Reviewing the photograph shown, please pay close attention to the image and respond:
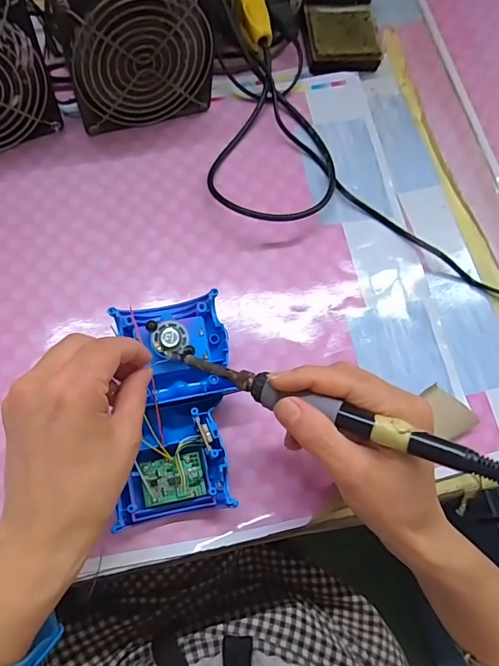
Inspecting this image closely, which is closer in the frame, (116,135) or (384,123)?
(116,135)

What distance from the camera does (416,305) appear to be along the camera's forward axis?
391 mm

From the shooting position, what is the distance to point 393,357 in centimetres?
37.0

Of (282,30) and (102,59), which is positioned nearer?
(102,59)

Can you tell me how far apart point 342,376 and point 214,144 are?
275 mm

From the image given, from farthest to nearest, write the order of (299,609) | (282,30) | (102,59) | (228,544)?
(282,30)
(299,609)
(102,59)
(228,544)

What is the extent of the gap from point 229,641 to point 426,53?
0.598 m

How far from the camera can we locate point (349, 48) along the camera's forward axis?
1.536 feet

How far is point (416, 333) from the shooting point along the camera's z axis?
380mm

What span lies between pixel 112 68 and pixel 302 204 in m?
0.191

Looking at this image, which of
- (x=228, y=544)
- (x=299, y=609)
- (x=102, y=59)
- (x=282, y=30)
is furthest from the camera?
(x=282, y=30)

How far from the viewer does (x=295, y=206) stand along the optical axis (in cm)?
41.3

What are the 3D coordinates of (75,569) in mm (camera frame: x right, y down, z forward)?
(-86, 117, 197)

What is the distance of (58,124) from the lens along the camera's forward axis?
40.1cm

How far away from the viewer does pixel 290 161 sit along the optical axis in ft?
1.401

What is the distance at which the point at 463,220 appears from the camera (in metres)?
0.427

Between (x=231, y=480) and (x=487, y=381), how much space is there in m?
0.221

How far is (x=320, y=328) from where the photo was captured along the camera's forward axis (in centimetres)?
37.0

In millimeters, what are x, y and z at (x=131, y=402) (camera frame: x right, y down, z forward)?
(-69, 41, 245)

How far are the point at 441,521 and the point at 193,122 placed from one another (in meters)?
0.389

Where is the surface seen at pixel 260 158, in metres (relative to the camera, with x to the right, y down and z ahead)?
(0.008, -0.158, 0.425)

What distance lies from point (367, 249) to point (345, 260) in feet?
0.075
